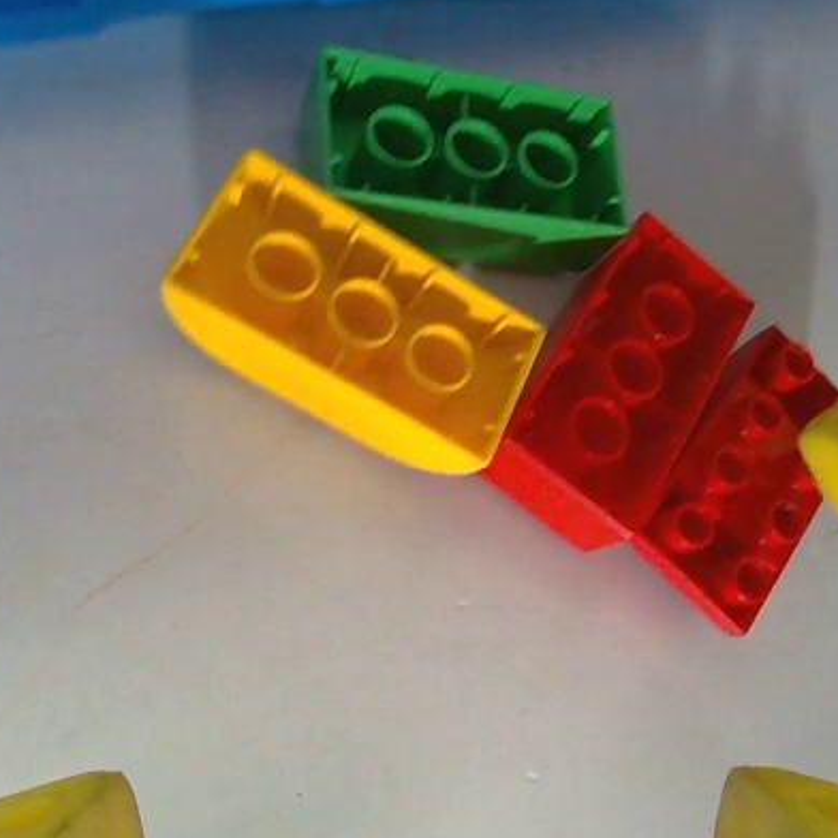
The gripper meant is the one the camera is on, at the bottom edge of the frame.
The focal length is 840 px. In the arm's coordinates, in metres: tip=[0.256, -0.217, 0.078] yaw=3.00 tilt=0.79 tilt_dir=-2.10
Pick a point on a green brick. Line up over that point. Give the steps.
Green brick: pixel (486, 169)
Going straight down, the gripper lands at: (304, 783)
Gap right in the picture ≈ 0.029 m
Gap up in the picture ≈ 0.118 m
Picture right, in the arm's axes = (cos(yaw), sin(yaw)) = (cos(3.00), sin(3.00)) = (-0.990, 0.141)
Picture up, in the arm's axes = (-sin(yaw), cos(yaw)) = (-0.141, -0.990)
Move = gap right × picture right + gap up × picture up = 0.029 × (-0.990, 0.141) + 0.118 × (-0.141, -0.990) = (-0.045, -0.113) m
Target = tip + move = (0.256, -0.217) + (-0.045, -0.113) = (0.211, -0.330) m
Length of the move = √((-0.045)² + (-0.113)²) = 0.122 m
Lined up to begin with (within 0.02 m)? 0.122 ≥ 0.02, so no
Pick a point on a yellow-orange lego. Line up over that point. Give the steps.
Yellow-orange lego: pixel (300, 293)
Going straight down, the gripper lands at: (304, 783)
Gap right in the picture ≈ -0.009 m
Gap up in the picture ≈ 0.083 m
Picture right, in the arm's axes = (cos(yaw), sin(yaw)) = (cos(3.00), sin(3.00)) = (-0.990, 0.141)
Picture up, in the arm's axes = (-sin(yaw), cos(yaw)) = (-0.141, -0.990)
Move = gap right × picture right + gap up × picture up = -0.009 × (-0.990, 0.141) + 0.083 × (-0.141, -0.990) = (-0.003, -0.083) m
Target = tip + move = (0.256, -0.217) + (-0.003, -0.083) = (0.253, -0.300) m
Length of the move = √((-0.003)² + (-0.083)²) = 0.083 m
Lined up to begin with (within 0.02 m)? 0.083 ≥ 0.02, so no
